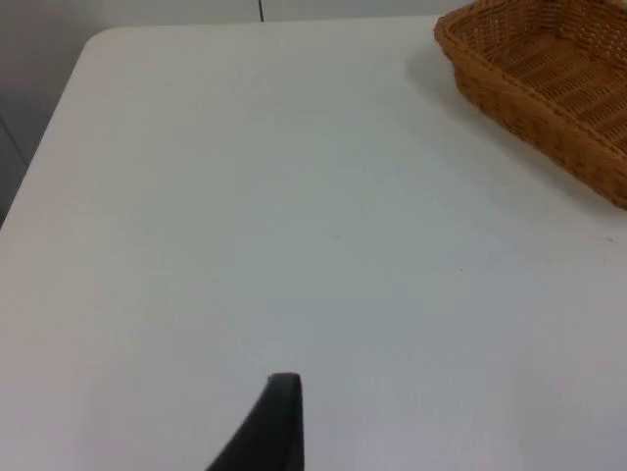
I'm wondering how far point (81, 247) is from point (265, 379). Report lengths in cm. approximately 20.6 cm
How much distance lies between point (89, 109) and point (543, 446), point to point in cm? approximately 53.9 cm
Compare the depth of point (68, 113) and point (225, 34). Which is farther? point (225, 34)
